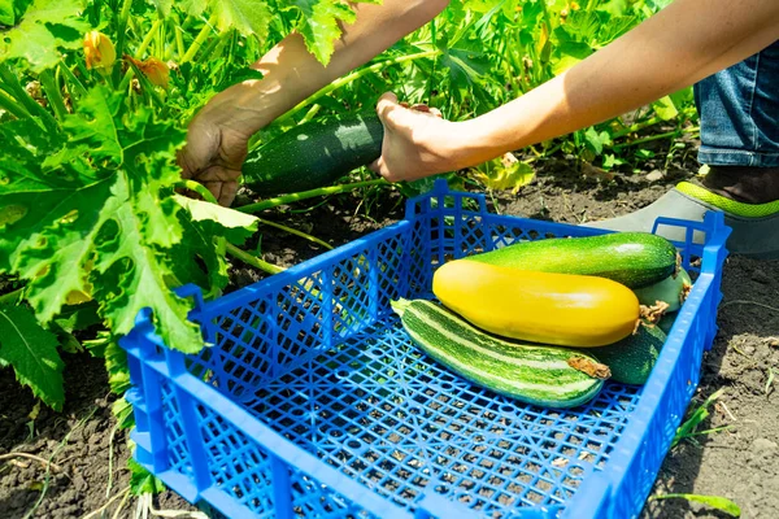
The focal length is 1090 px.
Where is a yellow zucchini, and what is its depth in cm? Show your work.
Position in the image: (539, 304)
Edge pixels: (432, 286), (638, 319)
Apparent size = sqrt((638 - 432)^2 + (319 - 286)^2) = 209 px
Physical size: about 21.2 cm
Depth = focal length * physical size / apparent size = 1090 * 21.2 / 209 = 110.6 cm
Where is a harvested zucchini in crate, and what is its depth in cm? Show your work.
Position in the image: (592, 256)
Edge pixels: (470, 256), (675, 258)
Apparent size = sqrt((675 - 470)^2 + (258 - 256)^2) = 205 px
Physical size: about 21.6 cm
Depth = focal length * physical size / apparent size = 1090 * 21.6 / 205 = 114.8 cm
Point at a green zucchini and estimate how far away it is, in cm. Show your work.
Position in the image: (501, 360)
Edge pixels: (392, 305), (595, 393)
Apparent size = sqrt((595 - 392)^2 + (393 - 305)^2) = 221 px
Physical size: about 22.7 cm
Depth = focal length * physical size / apparent size = 1090 * 22.7 / 221 = 112.0 cm
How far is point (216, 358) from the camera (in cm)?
108.5
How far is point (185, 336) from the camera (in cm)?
90.7
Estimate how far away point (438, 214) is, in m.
1.334
